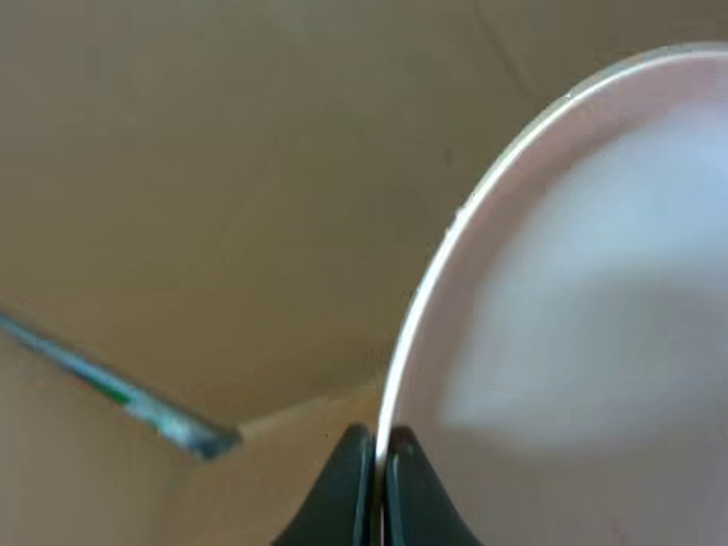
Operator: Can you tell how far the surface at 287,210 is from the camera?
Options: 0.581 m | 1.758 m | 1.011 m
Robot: 0.581 m
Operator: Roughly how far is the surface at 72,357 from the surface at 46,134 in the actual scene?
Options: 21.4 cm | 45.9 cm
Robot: 45.9 cm
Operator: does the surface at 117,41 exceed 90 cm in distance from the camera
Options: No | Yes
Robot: No
